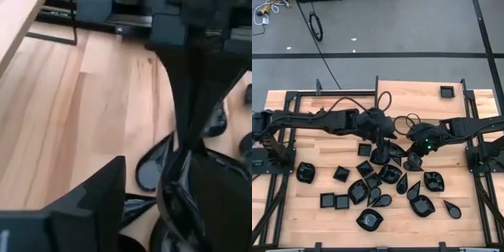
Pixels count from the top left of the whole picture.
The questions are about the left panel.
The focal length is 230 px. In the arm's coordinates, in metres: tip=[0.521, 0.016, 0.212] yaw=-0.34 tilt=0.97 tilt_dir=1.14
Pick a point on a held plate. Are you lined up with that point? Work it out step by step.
Held plate: at (174, 199)
Where the gripper would land, going straight down: (126, 237)
Offset right in the picture ≈ 0.017 m
Offset up in the picture ≈ -0.003 m
Picture right, in the arm's axes = (cos(yaw), sin(yaw)) = (cos(-0.34), sin(-0.34)) = (0.943, -0.333)
Picture up, in the arm's axes = (-sin(yaw), cos(yaw)) = (0.333, 0.943)
Move = offset right · picture right + offset up · picture up = 0.017 · (0.943, -0.333) + (-0.003) · (0.333, 0.943) = (0.015, -0.008) m
Target = tip + move = (0.521, 0.016) + (0.015, -0.008) = (0.536, 0.008) m
Length of the move = √(0.015² + (-0.008)²) = 0.017 m
Lined up (within 0.02 m)? 0.017 < 0.02, so yes
